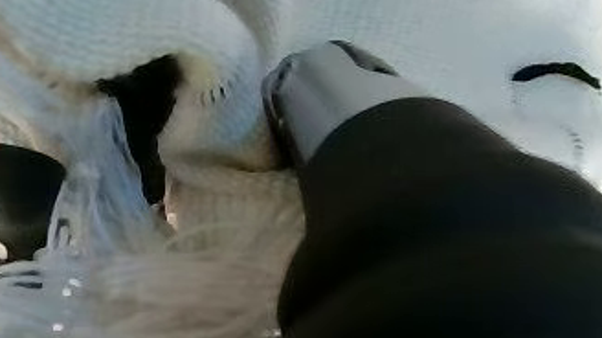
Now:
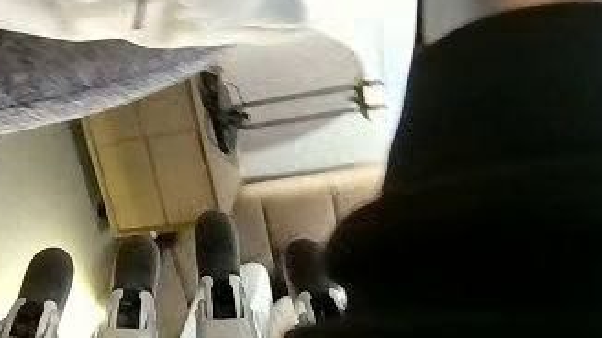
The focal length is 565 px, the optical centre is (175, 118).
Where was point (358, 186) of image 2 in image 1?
out of view
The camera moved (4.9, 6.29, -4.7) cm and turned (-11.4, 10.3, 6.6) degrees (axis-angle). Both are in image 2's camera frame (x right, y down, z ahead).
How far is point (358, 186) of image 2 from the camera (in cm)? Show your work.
In image 1: out of view, so can't triangulate
Depth ~ 175.6 cm
